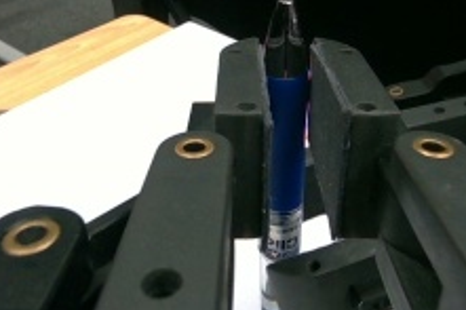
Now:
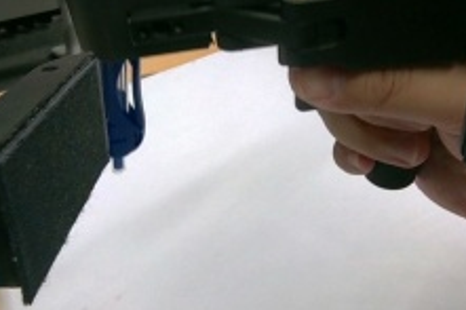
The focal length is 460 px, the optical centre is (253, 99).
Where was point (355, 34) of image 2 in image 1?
moved
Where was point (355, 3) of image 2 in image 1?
moved
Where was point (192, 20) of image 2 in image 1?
moved
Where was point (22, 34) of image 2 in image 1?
out of view
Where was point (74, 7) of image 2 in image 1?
moved
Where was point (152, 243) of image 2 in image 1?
out of view
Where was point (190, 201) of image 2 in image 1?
out of view
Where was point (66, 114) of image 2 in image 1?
on the gripper
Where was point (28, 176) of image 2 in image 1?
on the gripper
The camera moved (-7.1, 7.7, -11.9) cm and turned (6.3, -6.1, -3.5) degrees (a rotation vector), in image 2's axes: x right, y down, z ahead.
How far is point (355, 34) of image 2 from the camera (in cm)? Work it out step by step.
In image 1: it moved, so can't triangulate
Depth ≈ 12.4 cm
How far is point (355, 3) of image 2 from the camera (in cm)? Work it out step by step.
In image 1: it moved, so can't triangulate
Depth ≈ 11.9 cm
